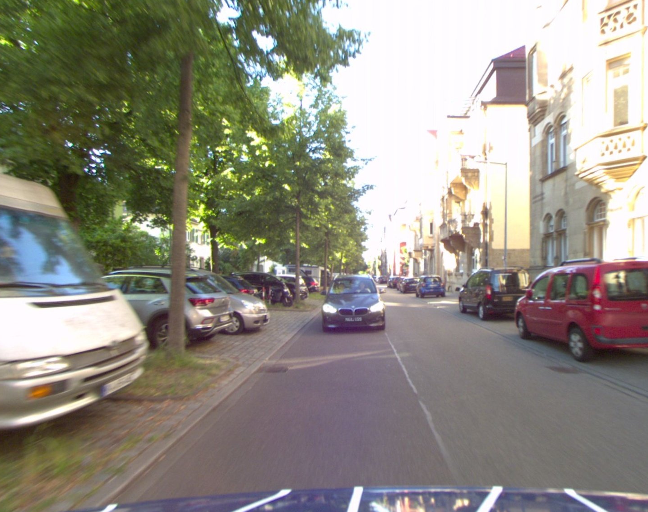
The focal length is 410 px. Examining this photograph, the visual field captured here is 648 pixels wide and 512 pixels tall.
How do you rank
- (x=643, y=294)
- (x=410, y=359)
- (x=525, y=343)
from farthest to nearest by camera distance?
(x=525, y=343) > (x=410, y=359) > (x=643, y=294)

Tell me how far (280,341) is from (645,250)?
10.4 m

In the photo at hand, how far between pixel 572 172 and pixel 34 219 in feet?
50.1

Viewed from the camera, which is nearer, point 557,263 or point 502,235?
point 557,263

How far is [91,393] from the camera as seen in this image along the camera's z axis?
3647 millimetres

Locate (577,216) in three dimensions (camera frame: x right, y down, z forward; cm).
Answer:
(879, -133, 1348)

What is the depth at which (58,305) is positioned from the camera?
4222 millimetres

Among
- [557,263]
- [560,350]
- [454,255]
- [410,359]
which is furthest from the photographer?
[454,255]

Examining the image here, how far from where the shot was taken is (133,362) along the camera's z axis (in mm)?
4563

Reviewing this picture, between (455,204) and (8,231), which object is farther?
(455,204)

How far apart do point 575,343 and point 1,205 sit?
8.41 metres

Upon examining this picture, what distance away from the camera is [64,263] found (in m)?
4.82

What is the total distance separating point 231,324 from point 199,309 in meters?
1.42

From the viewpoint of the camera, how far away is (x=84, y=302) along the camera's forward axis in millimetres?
4587

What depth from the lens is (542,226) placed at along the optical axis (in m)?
16.2

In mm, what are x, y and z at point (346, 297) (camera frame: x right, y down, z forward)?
(745, 1219, 11922)

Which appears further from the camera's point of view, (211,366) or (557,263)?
(557,263)

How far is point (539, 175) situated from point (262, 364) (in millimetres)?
14480

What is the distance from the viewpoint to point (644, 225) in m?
10.9

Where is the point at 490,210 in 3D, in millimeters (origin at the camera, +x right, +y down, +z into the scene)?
(10130, -2704, 23995)

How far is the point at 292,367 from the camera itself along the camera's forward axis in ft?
25.6

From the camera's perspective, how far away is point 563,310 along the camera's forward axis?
295 inches

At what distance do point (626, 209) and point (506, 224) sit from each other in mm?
8961
